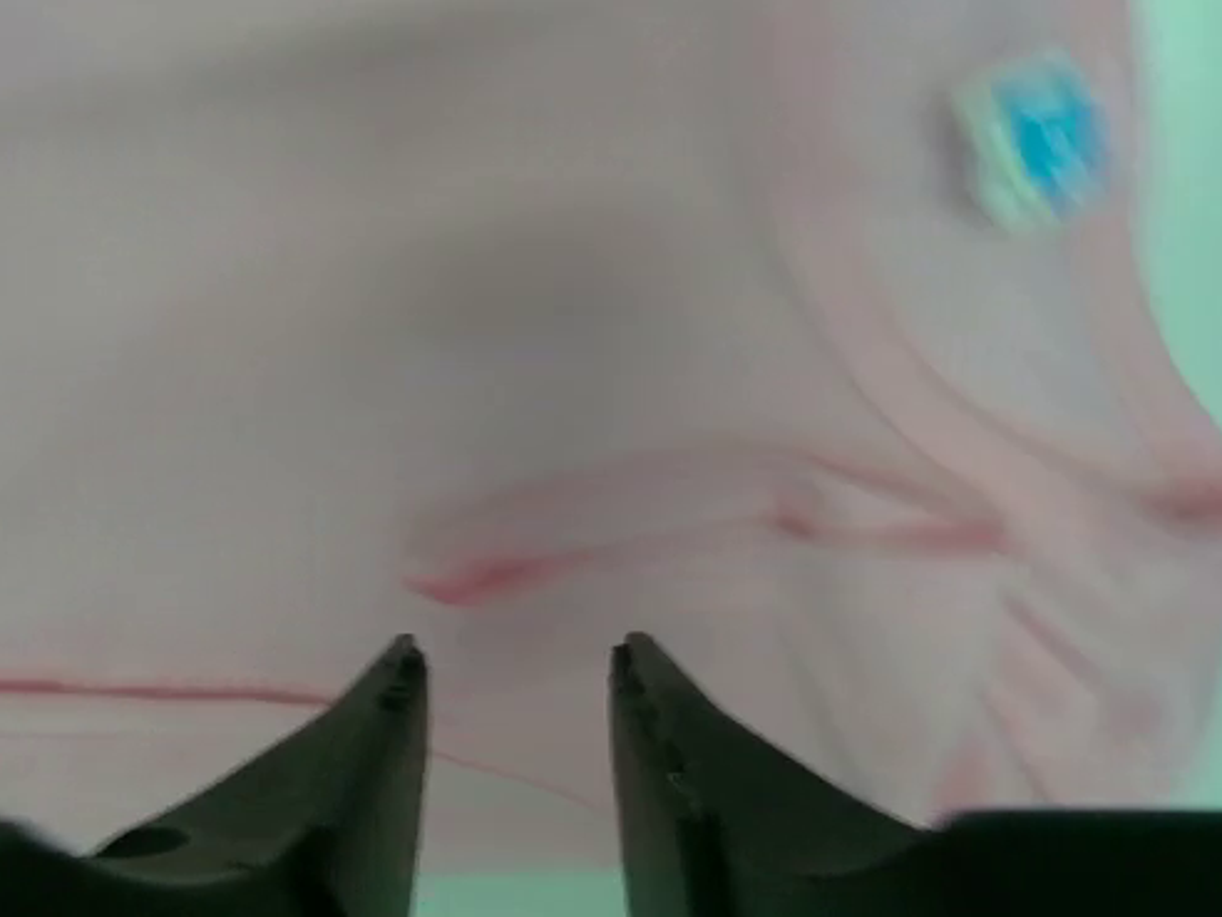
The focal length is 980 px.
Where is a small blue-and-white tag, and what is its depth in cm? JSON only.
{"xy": [1029, 135], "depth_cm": 18.6}
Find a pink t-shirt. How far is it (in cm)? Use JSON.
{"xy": [465, 272], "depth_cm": 21.4}
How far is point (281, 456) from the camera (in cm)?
23.9
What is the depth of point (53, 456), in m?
0.251
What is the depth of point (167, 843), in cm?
7.1
